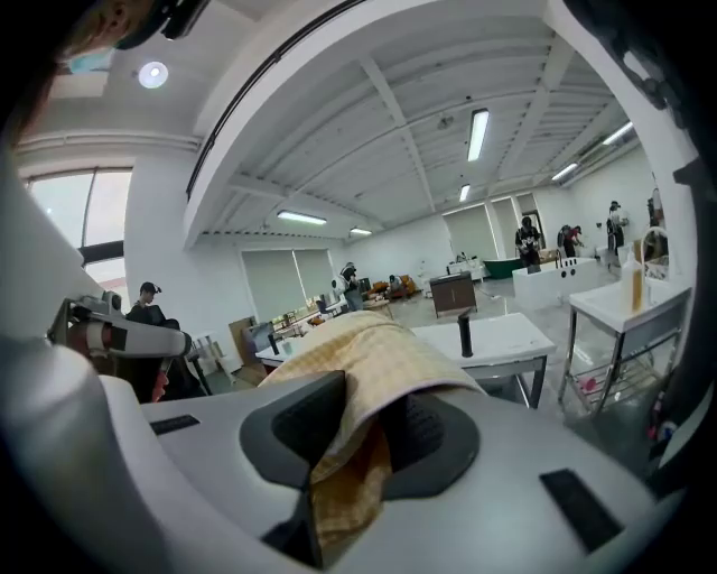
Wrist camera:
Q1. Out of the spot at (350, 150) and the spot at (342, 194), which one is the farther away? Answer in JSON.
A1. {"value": "spot at (342, 194)"}

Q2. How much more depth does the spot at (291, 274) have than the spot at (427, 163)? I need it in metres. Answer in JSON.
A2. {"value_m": 1.96}

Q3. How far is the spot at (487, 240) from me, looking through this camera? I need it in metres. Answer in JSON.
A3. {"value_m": 4.04}

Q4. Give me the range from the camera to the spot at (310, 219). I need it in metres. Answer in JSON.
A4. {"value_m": 3.00}

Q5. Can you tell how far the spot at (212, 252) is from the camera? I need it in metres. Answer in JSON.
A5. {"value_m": 2.74}

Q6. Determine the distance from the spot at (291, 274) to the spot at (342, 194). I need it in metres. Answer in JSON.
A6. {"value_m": 2.56}

